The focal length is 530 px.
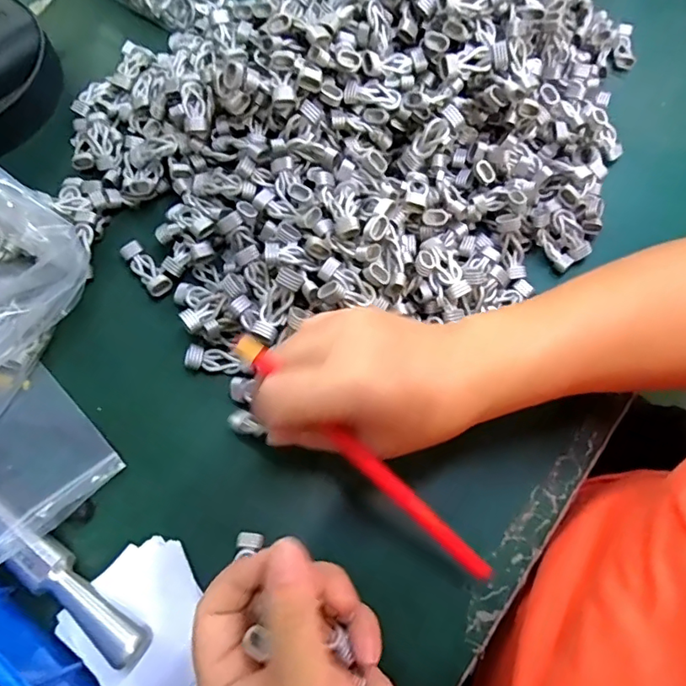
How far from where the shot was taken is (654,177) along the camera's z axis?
0.426m

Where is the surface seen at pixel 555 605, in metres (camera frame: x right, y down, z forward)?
(0.101, 0.125, 0.253)

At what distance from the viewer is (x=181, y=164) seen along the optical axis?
1.209 ft

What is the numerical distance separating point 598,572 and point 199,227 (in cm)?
29.7

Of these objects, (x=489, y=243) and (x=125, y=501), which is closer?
(x=125, y=501)

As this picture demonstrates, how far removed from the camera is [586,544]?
0.876 ft

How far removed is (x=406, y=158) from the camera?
0.355m

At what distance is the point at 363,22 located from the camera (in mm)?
354

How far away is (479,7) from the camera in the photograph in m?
0.347

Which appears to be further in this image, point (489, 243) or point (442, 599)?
point (489, 243)

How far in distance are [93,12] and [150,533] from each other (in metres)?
0.430

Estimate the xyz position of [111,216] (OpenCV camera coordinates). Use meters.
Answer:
(-0.165, -0.090, 0.378)

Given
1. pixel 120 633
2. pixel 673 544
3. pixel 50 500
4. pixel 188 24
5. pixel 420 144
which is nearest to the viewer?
pixel 673 544

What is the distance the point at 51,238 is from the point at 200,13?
0.247 metres

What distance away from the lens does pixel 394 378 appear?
9.44 inches

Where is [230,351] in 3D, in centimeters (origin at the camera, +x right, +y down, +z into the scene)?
(-7.2, 0.6, 34.1)

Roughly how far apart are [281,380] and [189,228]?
0.163 metres

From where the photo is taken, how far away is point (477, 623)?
0.947 ft

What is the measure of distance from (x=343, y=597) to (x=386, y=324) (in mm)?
123

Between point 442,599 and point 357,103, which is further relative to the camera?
point 357,103

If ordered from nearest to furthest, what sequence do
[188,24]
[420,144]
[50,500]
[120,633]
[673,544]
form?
[673,544] → [120,633] → [50,500] → [420,144] → [188,24]

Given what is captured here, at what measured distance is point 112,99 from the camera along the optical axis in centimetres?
40.9
